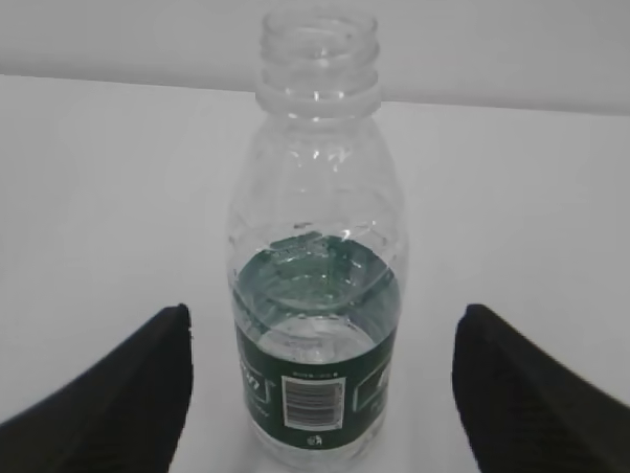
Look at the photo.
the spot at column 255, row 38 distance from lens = 477 mm
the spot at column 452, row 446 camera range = 225 mm
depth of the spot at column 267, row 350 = 168 mm
